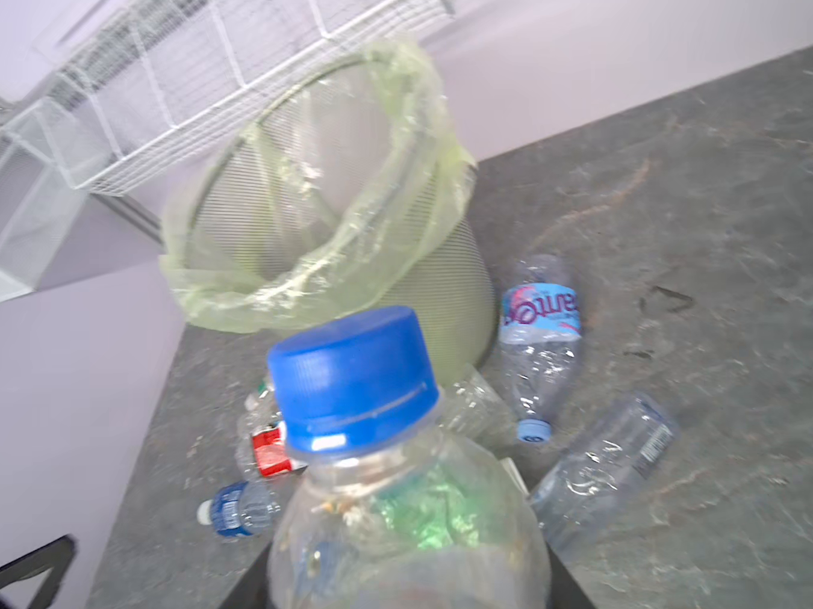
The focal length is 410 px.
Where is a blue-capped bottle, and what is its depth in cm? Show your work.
Position in the image: (540, 328)
Endpoints: (540, 254), (540, 442)
Apparent span = 442 - 254 = 188 px
Real span ≈ 19.3 cm
Distance = focal length * real span / apparent span = 410 * 19.3 / 188 = 42.1 cm
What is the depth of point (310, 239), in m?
0.508
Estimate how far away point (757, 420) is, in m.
0.356
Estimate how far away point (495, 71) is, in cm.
55.3
